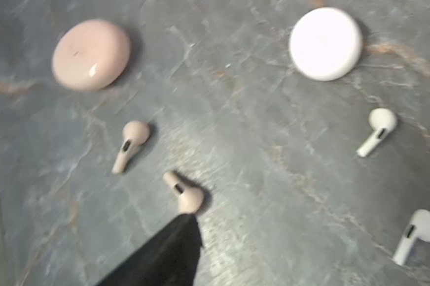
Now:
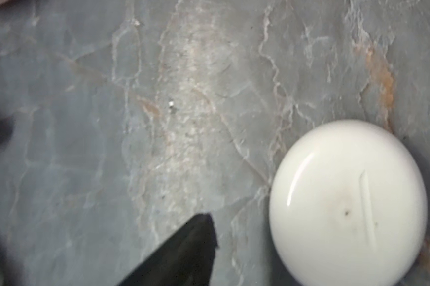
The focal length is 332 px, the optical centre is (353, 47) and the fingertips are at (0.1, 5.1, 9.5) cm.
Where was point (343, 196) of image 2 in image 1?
[318, 32]
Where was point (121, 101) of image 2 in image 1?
[204, 78]
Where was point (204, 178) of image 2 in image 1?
[261, 83]
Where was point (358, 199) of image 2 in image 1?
[324, 35]
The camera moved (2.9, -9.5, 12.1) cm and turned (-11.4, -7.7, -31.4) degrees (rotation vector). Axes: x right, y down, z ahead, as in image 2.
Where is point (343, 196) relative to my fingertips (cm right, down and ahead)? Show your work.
In image 1: (318, 32)
Lens distortion: small
Corrected for the turn = (318, 32) rotated by (11.4, 7.7, 31.4) degrees = (392, -37)
Shift in y = -37 - 196 = -233 px
Pixels from centre = -37 - 47 = -84 px
Depth = (focal length * move down - pixels from centre * move ahead) / shift = (332 * (-9.5) - (-84) * 12.1) / (-233) = (-3154 - (-1016.4)) / (-233) = -2137.6 / (-233) = 9.2 cm
Right of the camera ≈ -0.3 cm
Down from the camera ≈ 3.8 cm
Offset = (right, down, depth) - fingertips = (-0.3, 3.8, 9.2) - (0.1, 5.1, 9.5) = (-0.4, -1.3, -0.3) cm
Between the fingers? maybe
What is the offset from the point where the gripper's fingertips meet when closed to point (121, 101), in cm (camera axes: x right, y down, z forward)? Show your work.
In image 1: (204, 78)
Lens distortion: small
Corrected for the turn = (204, 78) rotated by (11.4, 7.7, 31.4) degrees = (273, -54)
Shift in y = -54 - 101 = -155 px
Pixels from centre = -54 - 47 = -101 px
Depth = (focal length * move down - pixels from centre * move ahead) / shift = (332 * (-9.5) - (-101) * 12.1) / (-155) = (-3154 - (-1222.1)) / (-155) = -1931.9 / (-155) = 12.5 cm
Right of the camera = (x - centre x) * depth / focal length = (121 - 353) * 12.5 / 332 = -8.7 cm
Down from the camera = (y - centre y) * depth / focal length = (101 - 47) * 12.5 / 332 = 2.0 cm
Offset = (right, down, depth) - fingertips = (-8.7, 2.0, 12.5) - (0.1, 5.1, 9.5) = (-8.8, -3.1, 3.0) cm
Between the fingers? no
